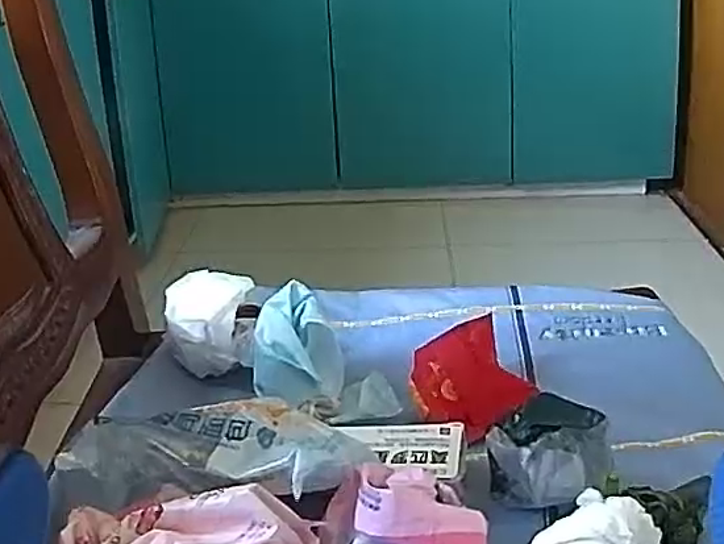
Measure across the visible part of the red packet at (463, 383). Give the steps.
True size ≈ 5.3 cm
Opposite edges: (420, 410), (499, 363)
Apparent size = √((499 − 420)² + (410 − 363)²) = 92 px
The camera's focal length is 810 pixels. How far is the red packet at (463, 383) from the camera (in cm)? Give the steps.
Distance = focal length × true size ÷ apparent size = 810 × 5.3 ÷ 92 = 46.7 cm
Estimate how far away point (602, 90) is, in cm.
188.4
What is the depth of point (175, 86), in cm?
188.2
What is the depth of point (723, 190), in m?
1.686
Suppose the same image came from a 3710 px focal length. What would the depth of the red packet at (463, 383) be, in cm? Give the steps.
Distance = focal length × true size ÷ apparent size = 3710 × 5.3 ÷ 92 = 213.7 cm
